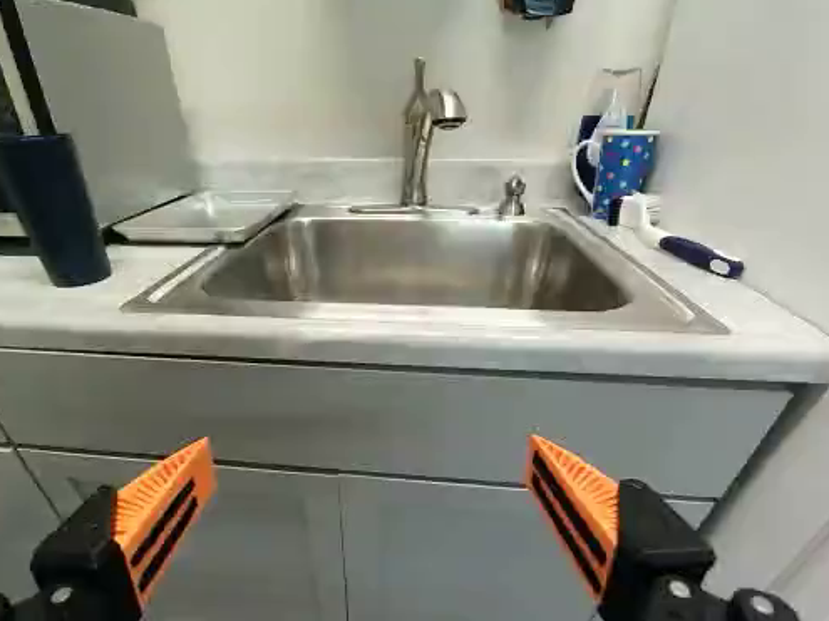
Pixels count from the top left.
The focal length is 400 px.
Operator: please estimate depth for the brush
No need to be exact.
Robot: 48 cm
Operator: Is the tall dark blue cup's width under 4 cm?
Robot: No
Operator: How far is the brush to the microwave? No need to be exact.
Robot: 82 cm
